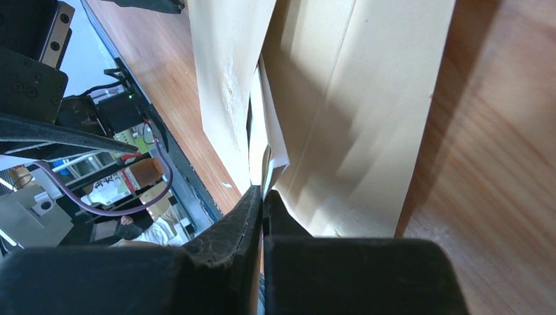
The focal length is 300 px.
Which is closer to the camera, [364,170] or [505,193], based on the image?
[505,193]

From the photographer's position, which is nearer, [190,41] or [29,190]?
[190,41]

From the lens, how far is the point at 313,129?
0.392 ft

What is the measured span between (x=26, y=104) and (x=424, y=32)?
223 mm

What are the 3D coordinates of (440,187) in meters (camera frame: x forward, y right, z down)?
(0.085, 0.046, 0.009)

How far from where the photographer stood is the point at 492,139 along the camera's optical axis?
6.7cm

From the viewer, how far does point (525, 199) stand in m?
0.07

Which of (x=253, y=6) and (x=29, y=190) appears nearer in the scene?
(x=253, y=6)

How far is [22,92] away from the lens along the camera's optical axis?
18.1 cm

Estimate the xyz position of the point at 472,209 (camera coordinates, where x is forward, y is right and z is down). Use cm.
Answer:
(7.9, 5.2, 1.4)

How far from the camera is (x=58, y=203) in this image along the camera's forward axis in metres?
1.01

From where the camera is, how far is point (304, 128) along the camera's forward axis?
0.12 m

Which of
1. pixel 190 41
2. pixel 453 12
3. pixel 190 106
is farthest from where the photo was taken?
pixel 190 106

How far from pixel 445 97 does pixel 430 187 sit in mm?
29

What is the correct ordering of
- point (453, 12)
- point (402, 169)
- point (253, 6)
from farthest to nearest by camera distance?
1. point (253, 6)
2. point (402, 169)
3. point (453, 12)

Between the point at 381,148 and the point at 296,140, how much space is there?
0.155ft

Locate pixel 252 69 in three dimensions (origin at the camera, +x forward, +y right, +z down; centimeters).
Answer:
(13.5, -1.2, -3.9)

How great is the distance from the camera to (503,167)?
2.66 inches

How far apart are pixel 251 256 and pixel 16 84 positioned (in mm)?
213

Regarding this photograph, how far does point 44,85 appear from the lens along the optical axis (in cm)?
19.0

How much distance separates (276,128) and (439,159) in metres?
0.06

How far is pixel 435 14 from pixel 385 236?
7.7cm

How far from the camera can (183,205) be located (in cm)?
83.1
